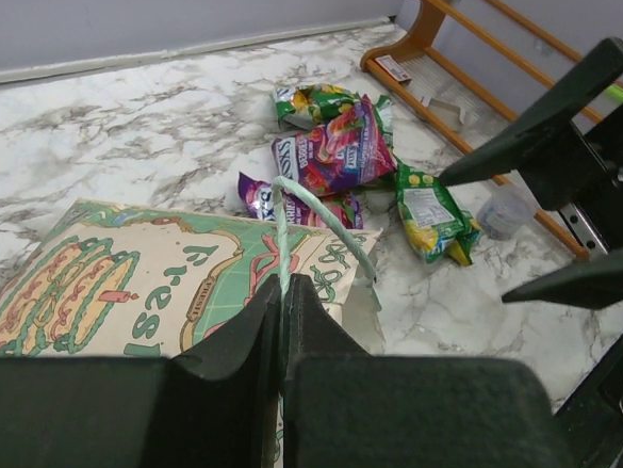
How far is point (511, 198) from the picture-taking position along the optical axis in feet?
1.856

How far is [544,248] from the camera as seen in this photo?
59.8cm

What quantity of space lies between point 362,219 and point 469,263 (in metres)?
0.147

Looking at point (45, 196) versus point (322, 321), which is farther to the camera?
point (45, 196)

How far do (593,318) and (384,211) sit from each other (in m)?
0.303

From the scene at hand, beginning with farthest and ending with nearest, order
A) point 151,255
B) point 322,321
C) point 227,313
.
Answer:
1. point 151,255
2. point 227,313
3. point 322,321

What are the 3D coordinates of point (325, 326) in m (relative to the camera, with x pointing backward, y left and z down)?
(-0.094, -0.003, 0.021)

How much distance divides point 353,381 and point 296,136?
0.526 metres

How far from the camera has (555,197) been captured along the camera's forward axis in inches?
11.08

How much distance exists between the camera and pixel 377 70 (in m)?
0.738

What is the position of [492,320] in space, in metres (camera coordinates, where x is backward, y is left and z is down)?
(-0.502, -0.217, 0.103)

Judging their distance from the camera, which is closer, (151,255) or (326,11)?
(151,255)

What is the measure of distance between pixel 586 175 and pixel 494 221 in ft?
1.037

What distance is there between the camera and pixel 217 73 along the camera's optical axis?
66.6 cm

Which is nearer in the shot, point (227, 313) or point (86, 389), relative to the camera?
point (86, 389)

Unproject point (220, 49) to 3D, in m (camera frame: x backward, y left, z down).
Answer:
(-0.711, 0.156, -0.317)

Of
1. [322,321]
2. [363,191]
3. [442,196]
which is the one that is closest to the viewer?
[322,321]

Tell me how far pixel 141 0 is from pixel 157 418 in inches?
28.20

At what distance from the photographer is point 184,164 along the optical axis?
53.5cm

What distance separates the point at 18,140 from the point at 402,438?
1.988ft

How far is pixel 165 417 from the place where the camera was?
0.033 m

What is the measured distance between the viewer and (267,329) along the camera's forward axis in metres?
0.094

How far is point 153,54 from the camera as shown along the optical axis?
66.0 cm
